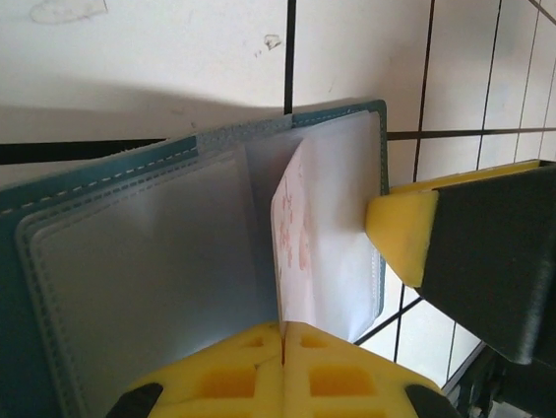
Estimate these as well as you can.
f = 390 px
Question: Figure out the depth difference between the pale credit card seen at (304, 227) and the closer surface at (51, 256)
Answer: 2.1 inches

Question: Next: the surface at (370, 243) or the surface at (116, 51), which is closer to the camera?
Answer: the surface at (116, 51)

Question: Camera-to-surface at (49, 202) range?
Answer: 3.0 inches

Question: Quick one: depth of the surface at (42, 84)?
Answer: 3.0 inches

